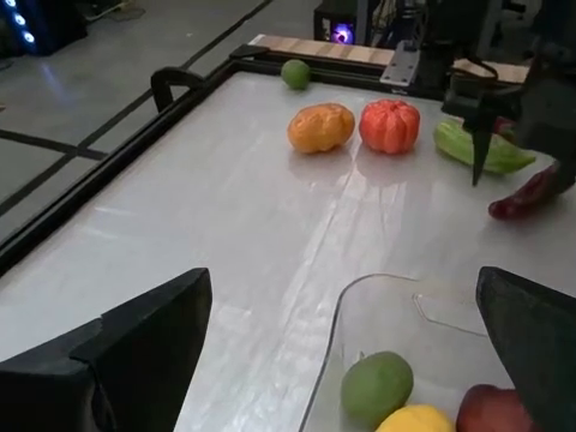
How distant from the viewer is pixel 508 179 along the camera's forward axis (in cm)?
48.2

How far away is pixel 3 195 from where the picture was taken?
6.330ft

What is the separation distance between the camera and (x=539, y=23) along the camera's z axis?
1.006 ft

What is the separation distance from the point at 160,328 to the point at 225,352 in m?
0.281

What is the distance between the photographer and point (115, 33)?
3.472 meters

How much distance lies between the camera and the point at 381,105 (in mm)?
519

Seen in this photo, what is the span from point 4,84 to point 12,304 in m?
3.151

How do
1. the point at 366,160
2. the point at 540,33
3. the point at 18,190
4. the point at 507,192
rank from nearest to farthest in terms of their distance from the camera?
the point at 540,33
the point at 507,192
the point at 366,160
the point at 18,190

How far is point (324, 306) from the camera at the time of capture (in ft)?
1.204

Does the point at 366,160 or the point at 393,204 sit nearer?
the point at 393,204

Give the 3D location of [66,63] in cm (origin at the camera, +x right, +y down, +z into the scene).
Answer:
(-168.4, -116.6, 304.4)

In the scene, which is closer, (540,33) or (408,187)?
(540,33)

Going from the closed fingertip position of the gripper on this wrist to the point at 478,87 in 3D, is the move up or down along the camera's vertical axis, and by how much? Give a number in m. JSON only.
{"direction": "up", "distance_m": 0.143}

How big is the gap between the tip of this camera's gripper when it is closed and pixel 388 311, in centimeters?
17.8

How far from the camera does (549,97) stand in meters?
0.291

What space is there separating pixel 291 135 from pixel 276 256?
0.186 metres

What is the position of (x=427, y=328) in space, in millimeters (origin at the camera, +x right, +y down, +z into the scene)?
(103, 83, 279)

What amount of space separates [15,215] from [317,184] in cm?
183.3

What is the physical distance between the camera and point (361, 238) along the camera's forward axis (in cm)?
42.6

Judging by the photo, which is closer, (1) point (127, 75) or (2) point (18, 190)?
(2) point (18, 190)

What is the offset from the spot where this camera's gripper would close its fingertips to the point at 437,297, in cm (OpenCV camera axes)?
(8.5, 3.5, 14.8)

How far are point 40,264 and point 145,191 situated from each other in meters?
0.141

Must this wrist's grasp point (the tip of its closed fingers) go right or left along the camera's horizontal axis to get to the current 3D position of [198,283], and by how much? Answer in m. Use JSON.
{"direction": "left", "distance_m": 0.038}

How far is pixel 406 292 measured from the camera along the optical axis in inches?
10.18

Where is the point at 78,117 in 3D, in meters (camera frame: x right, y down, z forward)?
(-1.278, -0.605, 2.440)

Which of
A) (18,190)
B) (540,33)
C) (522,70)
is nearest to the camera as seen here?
(540,33)

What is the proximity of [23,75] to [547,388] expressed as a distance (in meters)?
3.634
